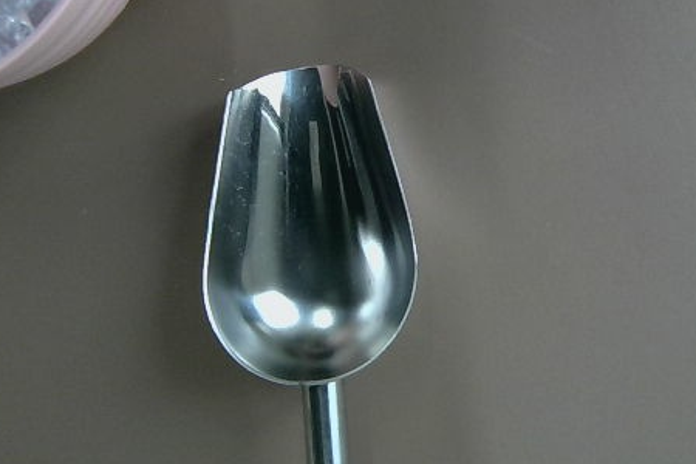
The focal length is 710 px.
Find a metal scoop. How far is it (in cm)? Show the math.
Pixel: (311, 248)
Opposite edges: (206, 303), (409, 303)
Span in pixels = 409 − 206 = 203 px
Actual span ≈ 9.2 cm
Depth = focal length × actual span / span in pixels = 710 × 9.2 / 203 = 32.2 cm
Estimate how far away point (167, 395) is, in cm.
36.5
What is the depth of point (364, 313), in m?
0.334
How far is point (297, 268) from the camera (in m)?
0.337
